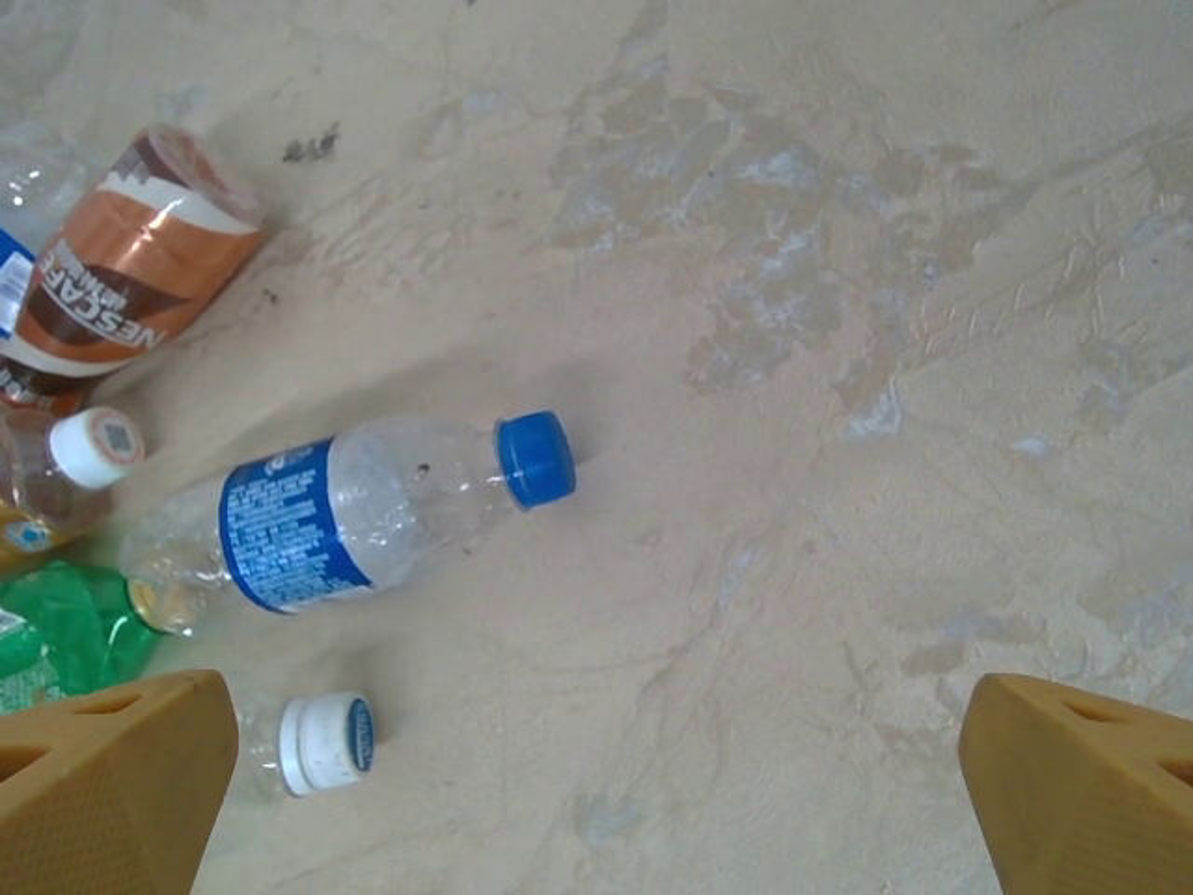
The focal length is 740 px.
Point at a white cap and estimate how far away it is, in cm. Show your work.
Pixel: (325, 737)
Edges: (278, 751), (373, 735)
Size in the image = sqrt((373 - 278)**2 + (751 - 735)**2) = 96 px
Actual size ~ 3.2 cm
Distance = focal length * actual size / size in the image = 740 * 3.2 / 96 = 24.7 cm
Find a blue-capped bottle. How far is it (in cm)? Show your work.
Pixel: (355, 513)
Edges: (321, 440), (374, 593)
Size in the image = sqrt((374 - 321)**2 + (593 - 440)**2) = 162 px
Actual size ~ 5.4 cm
Distance = focal length * actual size / size in the image = 740 * 5.4 / 162 = 24.7 cm
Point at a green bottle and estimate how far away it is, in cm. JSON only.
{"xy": [77, 638], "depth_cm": 28.4}
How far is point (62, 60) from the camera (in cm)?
40.5
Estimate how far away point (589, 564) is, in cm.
26.2
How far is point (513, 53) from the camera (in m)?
0.319
